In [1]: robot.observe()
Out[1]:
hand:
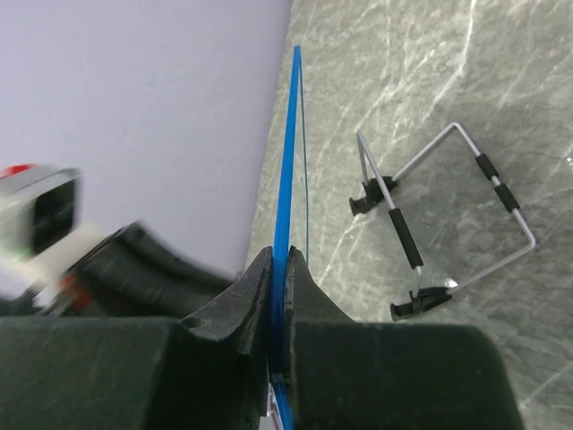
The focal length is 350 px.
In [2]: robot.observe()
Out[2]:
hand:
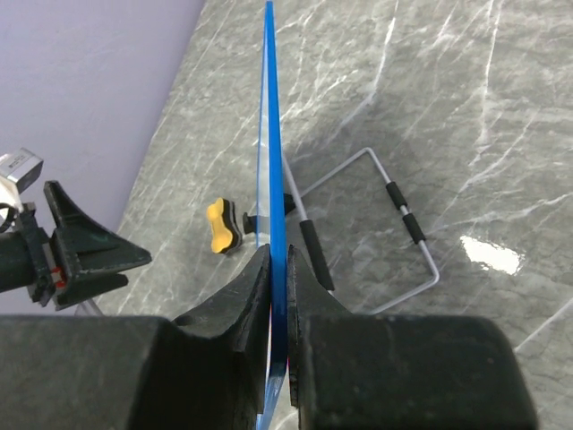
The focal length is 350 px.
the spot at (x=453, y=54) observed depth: 32.5 centimeters
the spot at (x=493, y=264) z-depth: 26.2 centimeters
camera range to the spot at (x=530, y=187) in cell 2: 25.9 centimeters
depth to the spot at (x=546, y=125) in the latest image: 26.2 centimeters
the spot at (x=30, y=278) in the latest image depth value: 33.6 centimeters
